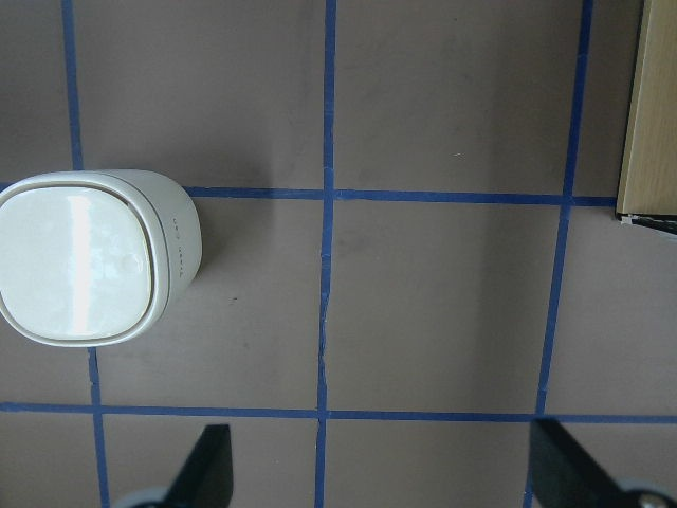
What is the depth value of the surface at <60, 273> in mm? Leave out the unit.

354

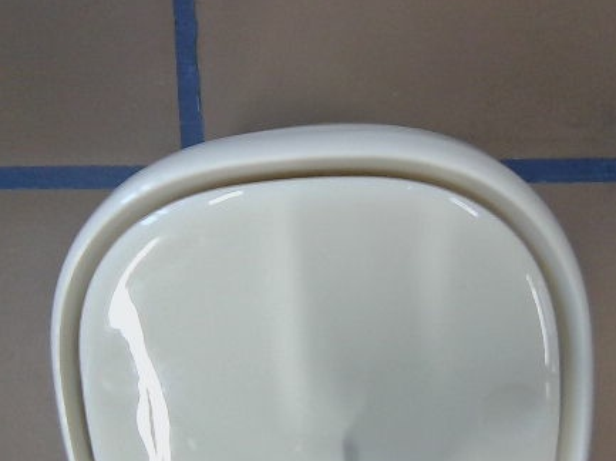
What is the depth value of the surface at <346, 431> in mm? Leave out the unit.

159

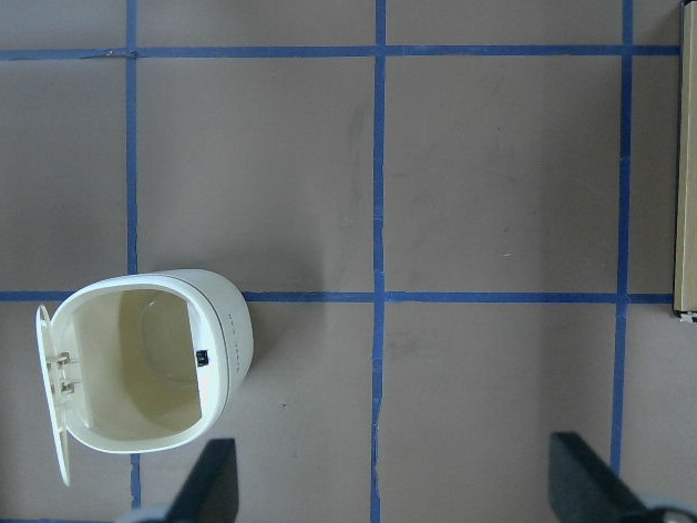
What is the depth value of the surface at <610, 402> in mm? Leave out the unit.

501

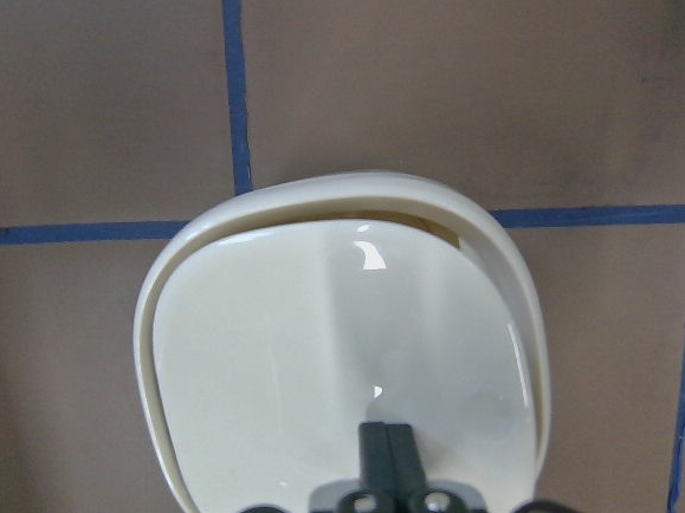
What is the depth value of the surface at <525, 505> in mm? Leave out the unit.

111

